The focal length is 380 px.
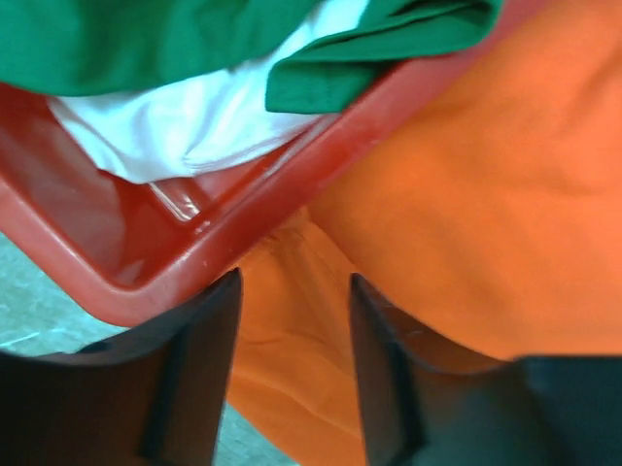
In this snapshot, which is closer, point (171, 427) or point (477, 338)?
point (171, 427)

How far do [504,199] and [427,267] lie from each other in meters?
0.054

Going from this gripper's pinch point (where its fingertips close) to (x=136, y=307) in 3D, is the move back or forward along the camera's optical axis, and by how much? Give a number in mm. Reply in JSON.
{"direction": "back", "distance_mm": 29}

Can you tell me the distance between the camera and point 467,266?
0.676ft

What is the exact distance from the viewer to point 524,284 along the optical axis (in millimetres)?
211

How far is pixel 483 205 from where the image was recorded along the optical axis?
0.200 metres

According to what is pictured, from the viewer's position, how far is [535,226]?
204mm

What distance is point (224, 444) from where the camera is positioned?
0.221 meters

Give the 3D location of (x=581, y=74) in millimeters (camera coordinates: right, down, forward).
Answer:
(139, -82, 192)

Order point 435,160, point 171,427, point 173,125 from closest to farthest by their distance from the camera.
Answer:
point 171,427, point 173,125, point 435,160

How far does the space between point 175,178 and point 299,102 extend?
0.086 metres

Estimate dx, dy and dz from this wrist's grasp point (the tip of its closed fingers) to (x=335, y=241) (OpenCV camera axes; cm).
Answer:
(1.9, -1.5, 4.9)

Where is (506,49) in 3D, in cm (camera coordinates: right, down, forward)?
(9.8, -9.3, 18.7)

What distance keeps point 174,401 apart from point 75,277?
63 mm

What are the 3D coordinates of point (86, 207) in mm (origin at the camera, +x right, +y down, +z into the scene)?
(-79, -10, 134)

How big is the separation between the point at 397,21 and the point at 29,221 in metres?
0.125

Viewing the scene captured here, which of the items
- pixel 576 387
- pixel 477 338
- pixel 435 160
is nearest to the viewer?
pixel 576 387

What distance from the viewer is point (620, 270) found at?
0.213 m

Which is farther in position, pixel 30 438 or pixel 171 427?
pixel 171 427

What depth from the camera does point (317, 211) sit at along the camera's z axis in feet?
0.636

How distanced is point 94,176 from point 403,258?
0.494ft

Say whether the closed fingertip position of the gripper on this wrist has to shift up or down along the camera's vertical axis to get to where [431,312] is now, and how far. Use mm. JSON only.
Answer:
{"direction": "down", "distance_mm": 25}

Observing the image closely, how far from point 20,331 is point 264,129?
0.168 m

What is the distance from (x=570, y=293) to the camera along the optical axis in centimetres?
21.4

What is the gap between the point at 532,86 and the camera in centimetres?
19.1

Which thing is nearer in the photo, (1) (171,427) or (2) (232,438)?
(1) (171,427)

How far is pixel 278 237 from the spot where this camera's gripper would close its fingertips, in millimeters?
50
